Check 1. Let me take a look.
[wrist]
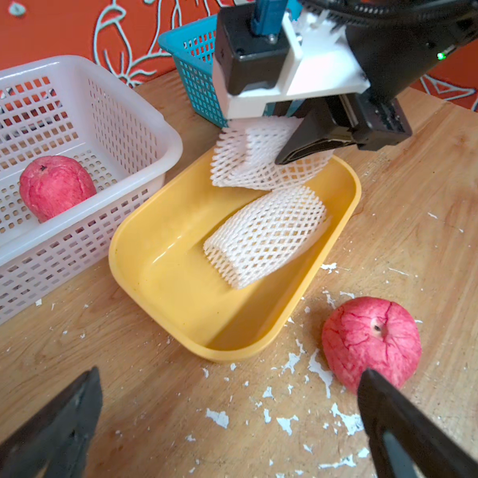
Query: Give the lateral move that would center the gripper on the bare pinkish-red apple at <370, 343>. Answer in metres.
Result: Right 0.099 metres
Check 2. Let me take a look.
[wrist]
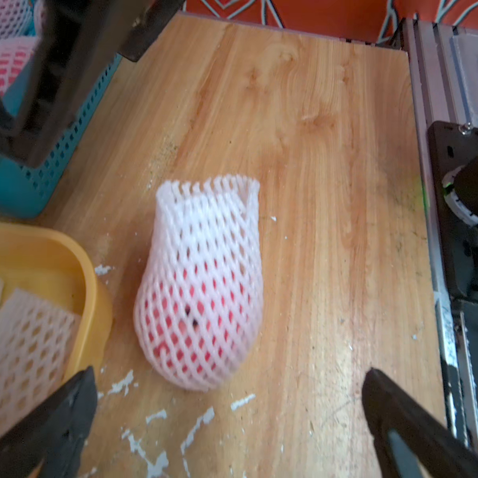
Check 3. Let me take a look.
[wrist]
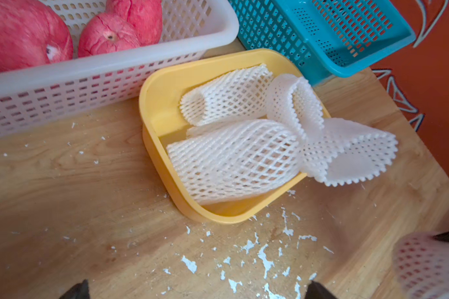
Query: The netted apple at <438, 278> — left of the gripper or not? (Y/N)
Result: N
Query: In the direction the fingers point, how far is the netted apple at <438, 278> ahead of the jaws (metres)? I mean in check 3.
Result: About 0.069 metres
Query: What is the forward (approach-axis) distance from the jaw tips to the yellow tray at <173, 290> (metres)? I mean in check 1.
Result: About 0.155 metres
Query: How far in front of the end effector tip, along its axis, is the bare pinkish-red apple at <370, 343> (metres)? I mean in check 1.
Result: About 0.073 metres
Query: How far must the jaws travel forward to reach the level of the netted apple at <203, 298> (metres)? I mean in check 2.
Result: About 0.046 metres
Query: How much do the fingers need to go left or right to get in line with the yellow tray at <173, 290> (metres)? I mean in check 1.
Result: Left 0.057 metres
